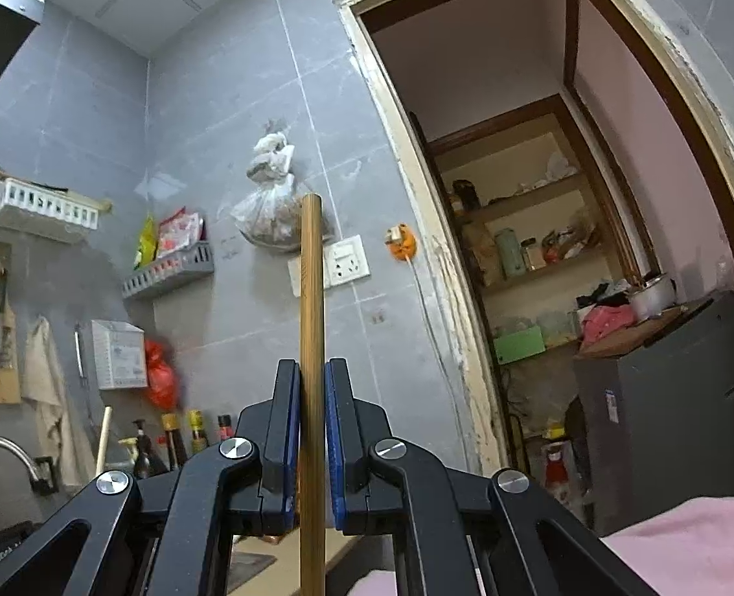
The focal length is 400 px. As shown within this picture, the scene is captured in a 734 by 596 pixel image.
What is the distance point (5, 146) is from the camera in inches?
23.32

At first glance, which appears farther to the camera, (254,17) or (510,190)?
(510,190)

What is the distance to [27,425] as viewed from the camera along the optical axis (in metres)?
0.543

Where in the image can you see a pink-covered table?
[699, 580]

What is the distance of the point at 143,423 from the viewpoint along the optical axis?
739 millimetres

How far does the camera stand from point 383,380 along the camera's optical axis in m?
0.745

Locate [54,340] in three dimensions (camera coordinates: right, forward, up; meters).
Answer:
(-0.645, 0.644, -0.104)

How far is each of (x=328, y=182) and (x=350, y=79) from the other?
0.268m

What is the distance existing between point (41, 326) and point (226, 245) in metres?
0.479

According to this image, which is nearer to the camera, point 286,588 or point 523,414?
point 286,588

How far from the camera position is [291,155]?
2.563 ft

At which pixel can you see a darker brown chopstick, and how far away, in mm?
(311, 289), 129 mm

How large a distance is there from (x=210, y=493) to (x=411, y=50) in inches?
77.84

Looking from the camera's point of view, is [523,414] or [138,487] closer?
[138,487]

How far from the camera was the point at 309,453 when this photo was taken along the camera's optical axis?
10.3 cm

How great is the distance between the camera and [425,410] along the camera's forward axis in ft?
2.339

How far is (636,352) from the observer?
0.869 m

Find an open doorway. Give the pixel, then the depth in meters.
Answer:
(569, 256), 1.789 meters

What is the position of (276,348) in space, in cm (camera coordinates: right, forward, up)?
(-19.0, 82.8, -10.8)

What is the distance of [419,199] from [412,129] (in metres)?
0.206
